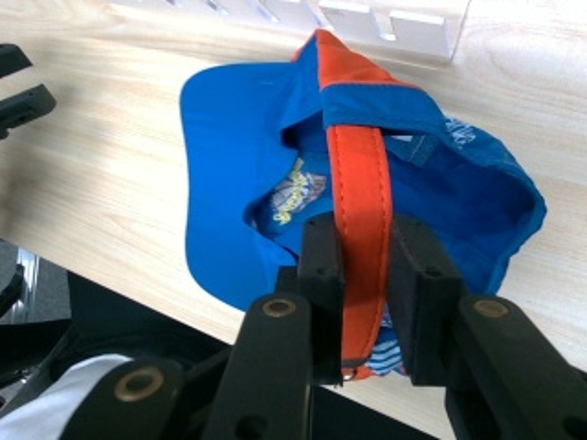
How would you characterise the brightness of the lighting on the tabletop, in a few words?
Bright, with some soft shadows.
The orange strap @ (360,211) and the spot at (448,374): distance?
About 1.8 inches
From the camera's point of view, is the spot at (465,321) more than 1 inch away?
Yep
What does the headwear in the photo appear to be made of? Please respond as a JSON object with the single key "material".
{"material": "fabric"}
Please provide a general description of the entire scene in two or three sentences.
A blue baseball cap with orange parts lies on a pale, wood-grained surface, with its inside partly visible. Black gripper fingers reach in from the bottom of the photo and are positioned around the orange band of the cap. A white slotted piece is visible along the top, and other dark equipment appears at the left and lower left.
